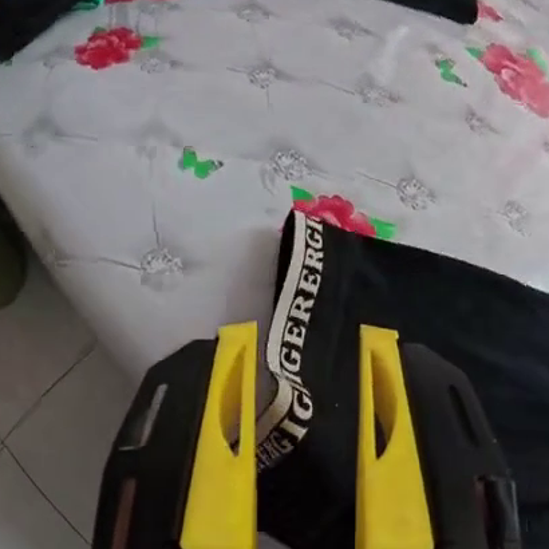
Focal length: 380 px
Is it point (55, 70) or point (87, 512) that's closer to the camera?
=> Point (55, 70)
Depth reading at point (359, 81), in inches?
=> 17 inches
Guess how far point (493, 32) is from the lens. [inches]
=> 21 inches
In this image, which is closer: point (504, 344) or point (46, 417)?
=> Point (504, 344)
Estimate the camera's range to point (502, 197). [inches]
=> 16 inches
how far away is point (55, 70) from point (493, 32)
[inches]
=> 28 inches
